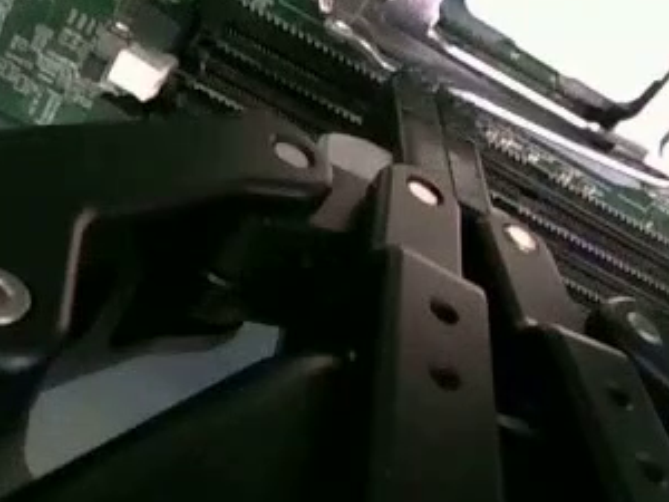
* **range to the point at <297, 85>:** 164 mm.
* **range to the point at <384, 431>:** 72 mm.
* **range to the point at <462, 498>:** 70 mm.
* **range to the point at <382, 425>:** 73 mm.
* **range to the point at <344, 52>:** 161 mm.
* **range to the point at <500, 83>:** 159 mm.
